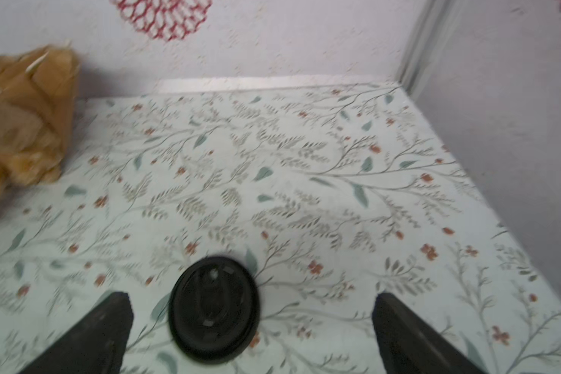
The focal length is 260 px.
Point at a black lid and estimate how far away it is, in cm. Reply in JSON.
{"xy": [213, 302], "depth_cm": 24.5}
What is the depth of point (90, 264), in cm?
28.5
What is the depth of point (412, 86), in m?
0.512
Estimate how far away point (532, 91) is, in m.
0.313
